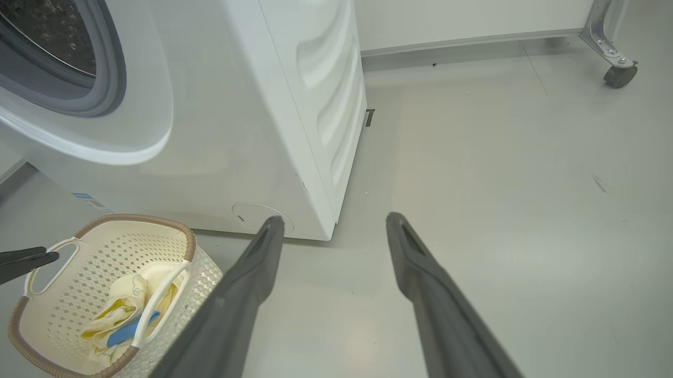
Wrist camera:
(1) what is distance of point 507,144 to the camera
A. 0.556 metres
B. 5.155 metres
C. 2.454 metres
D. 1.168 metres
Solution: A
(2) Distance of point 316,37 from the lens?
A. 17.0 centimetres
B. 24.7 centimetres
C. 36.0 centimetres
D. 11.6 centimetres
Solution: C
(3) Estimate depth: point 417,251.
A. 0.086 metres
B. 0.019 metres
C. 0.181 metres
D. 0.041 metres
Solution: A
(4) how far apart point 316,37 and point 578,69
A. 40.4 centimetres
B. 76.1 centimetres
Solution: B
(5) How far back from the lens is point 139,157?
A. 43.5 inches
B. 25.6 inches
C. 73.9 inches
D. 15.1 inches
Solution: D
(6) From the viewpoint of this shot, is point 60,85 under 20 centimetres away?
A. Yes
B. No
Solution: B
